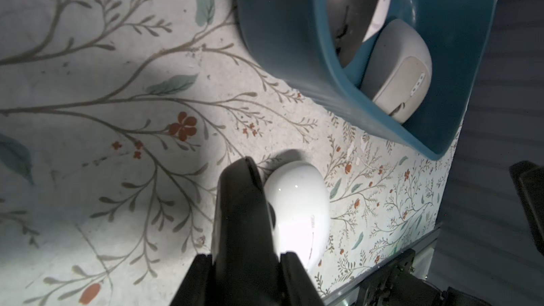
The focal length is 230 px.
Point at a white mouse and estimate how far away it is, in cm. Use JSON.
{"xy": [295, 189], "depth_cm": 15.5}
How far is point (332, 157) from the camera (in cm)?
21.8
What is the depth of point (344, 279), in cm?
29.1
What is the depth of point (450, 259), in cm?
54.8
